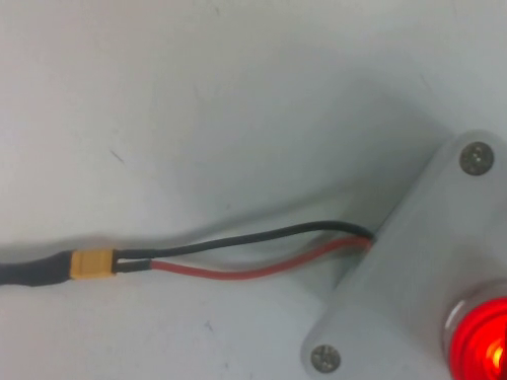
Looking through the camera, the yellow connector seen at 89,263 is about 22 centimeters away.
